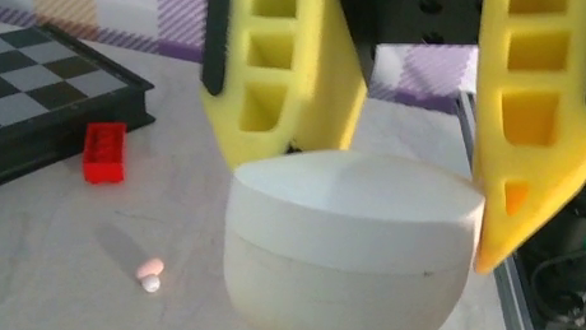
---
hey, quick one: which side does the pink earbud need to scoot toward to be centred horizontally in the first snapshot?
right
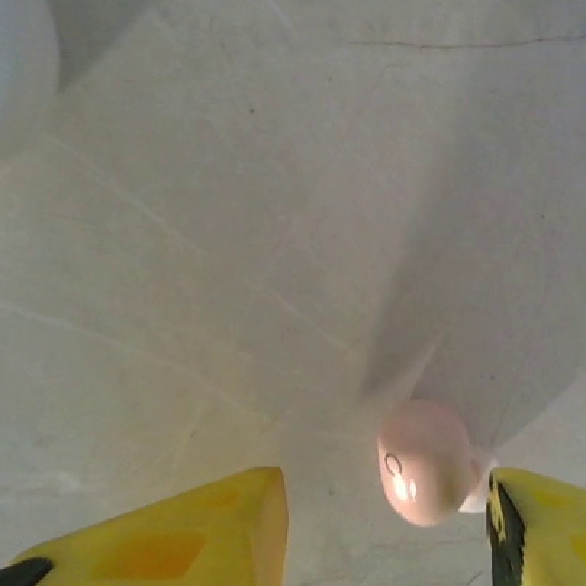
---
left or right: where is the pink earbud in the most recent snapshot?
right
